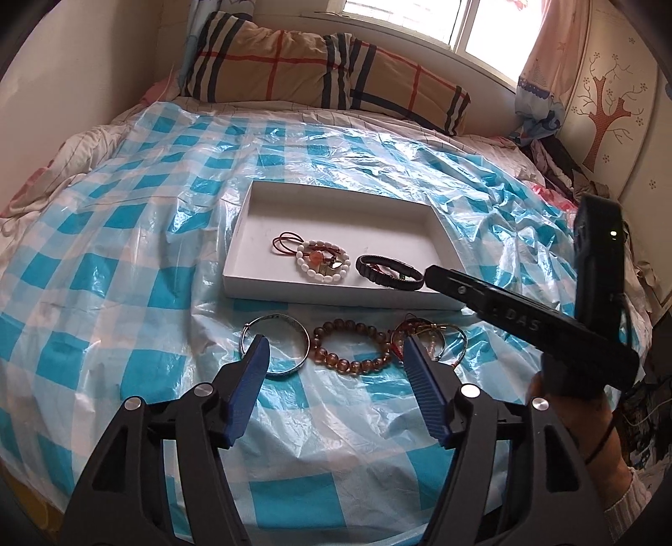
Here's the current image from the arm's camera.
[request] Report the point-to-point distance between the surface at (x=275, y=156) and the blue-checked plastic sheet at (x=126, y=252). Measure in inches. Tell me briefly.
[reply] Best guess: 14.4 inches.
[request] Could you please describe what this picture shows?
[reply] A black gripper is open in front of several bracelets and a shallow white box on a bed covered with a blue-and-white checked plastic sheet, while a hand holds a black device at the right.
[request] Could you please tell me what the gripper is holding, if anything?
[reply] Nothing; its jaws are open.
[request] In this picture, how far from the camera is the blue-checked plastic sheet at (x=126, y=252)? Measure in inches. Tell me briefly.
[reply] Roughly 9.5 inches.
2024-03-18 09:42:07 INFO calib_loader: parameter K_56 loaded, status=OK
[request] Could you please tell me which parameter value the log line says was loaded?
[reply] The log line says that K_56 was loaded.
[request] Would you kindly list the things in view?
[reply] Bracelets, box, plastic sheet, bed, pillows, window, curtain, gripper, hand holding a black device.
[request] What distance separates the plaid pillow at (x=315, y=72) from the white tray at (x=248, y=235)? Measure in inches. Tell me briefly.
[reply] Roughly 31.4 inches.
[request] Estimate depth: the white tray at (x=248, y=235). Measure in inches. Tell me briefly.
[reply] About 12.6 inches.
